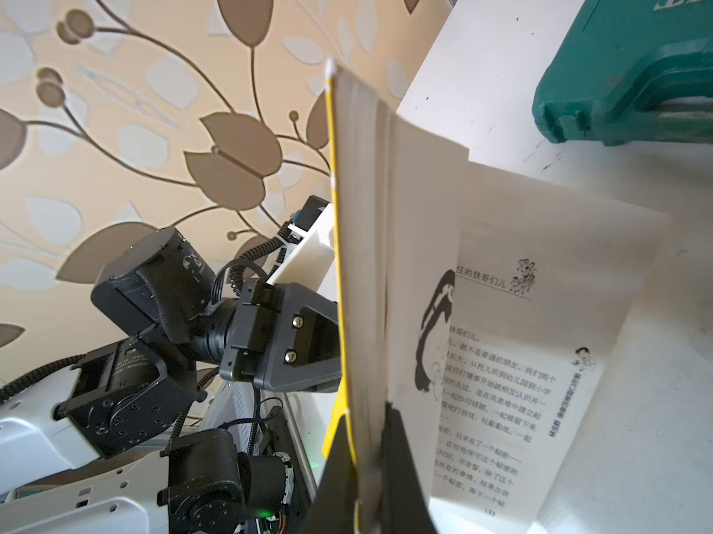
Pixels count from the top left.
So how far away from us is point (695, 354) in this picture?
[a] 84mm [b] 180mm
[b] 180mm
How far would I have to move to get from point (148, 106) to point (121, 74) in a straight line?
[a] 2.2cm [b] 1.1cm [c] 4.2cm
[c] 4.2cm
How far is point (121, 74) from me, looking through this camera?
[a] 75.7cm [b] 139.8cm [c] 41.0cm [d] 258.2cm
[c] 41.0cm
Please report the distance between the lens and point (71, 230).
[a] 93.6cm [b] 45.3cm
[b] 45.3cm
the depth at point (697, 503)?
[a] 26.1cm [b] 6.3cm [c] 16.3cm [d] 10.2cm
[c] 16.3cm
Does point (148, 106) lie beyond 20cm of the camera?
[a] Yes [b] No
[a] Yes
